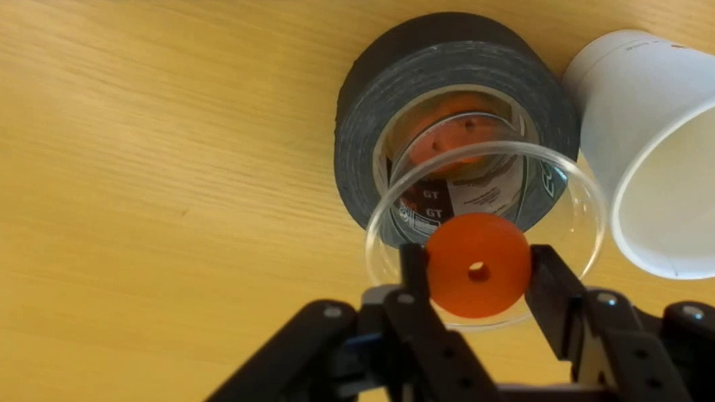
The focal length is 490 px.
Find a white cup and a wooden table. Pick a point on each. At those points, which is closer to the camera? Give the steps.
White cup: pixel (641, 99), depth ~ 19.1 cm
Wooden table: pixel (126, 133), depth ~ 27.3 cm
Depths: 19.1 < 27.3
Closer to the camera: white cup
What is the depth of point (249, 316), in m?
0.364
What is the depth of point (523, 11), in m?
0.246
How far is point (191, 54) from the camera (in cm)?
25.0
